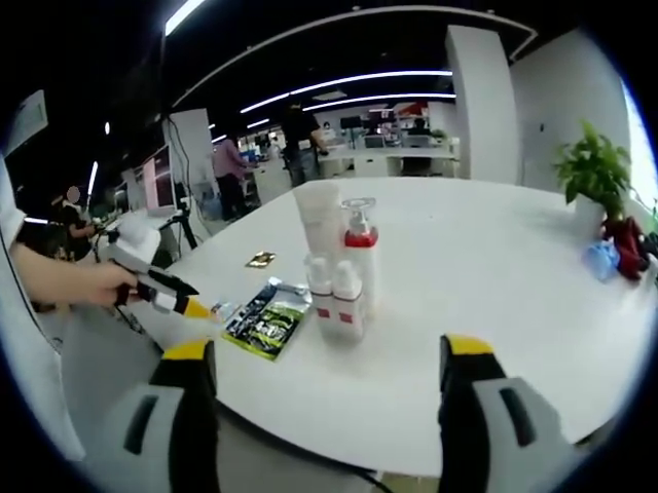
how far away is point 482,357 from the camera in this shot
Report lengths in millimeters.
Around 69mm.
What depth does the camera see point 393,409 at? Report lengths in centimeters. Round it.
Around 17cm.
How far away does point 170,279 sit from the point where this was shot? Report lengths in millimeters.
Around 299mm.
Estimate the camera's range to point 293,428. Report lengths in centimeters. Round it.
Around 16cm.
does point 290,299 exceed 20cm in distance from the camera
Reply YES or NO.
YES.
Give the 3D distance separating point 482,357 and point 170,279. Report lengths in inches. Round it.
Around 16in.
